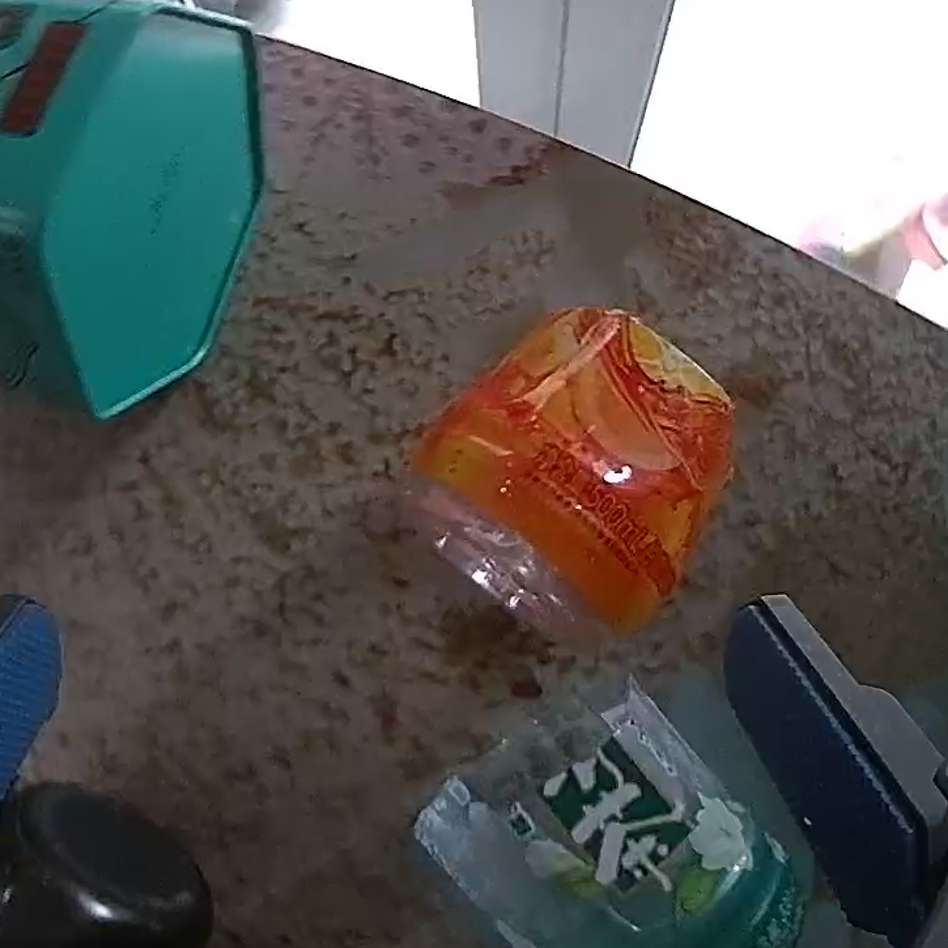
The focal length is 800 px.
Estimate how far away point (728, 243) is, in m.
0.222
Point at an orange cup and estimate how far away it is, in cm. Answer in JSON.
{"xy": [574, 474], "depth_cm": 15.0}
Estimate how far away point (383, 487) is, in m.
0.218
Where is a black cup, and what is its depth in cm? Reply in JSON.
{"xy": [71, 931], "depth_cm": 14.0}
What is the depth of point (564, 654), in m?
0.203
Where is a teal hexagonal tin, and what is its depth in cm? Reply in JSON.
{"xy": [32, 183], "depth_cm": 13.8}
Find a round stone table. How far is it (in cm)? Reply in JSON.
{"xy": [319, 236], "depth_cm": 23.5}
